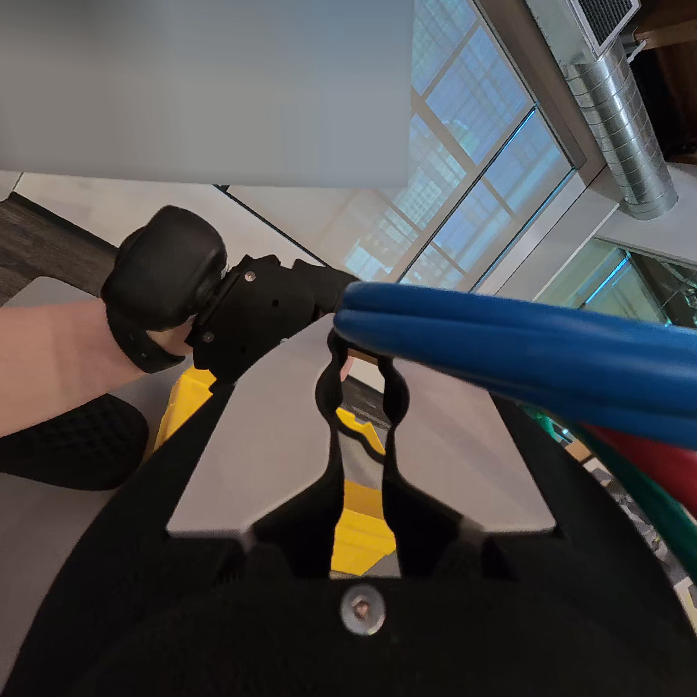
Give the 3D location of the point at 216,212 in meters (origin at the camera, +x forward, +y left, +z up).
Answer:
(2.641, 0.896, 0.927)

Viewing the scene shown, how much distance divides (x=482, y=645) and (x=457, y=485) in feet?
0.086

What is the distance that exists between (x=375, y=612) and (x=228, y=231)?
2.925 metres

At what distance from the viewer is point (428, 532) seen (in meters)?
0.070

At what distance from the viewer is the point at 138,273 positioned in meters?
0.130

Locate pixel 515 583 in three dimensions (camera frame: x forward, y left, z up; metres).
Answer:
(0.053, -0.024, -0.033)

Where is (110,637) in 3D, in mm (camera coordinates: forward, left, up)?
(53, 32, -38)

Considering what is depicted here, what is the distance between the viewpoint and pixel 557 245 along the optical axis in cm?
335.2

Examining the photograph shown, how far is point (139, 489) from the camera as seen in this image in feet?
0.239

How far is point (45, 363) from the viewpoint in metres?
0.285

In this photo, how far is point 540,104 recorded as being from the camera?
2.917 meters

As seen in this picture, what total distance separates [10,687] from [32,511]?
35.7 centimetres

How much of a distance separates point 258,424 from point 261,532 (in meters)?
0.025

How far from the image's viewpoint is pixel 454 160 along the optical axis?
302.0cm

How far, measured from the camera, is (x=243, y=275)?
0.699 feet

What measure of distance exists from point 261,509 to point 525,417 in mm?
59

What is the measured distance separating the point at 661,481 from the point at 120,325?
0.307 meters

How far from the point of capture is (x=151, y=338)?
283 mm
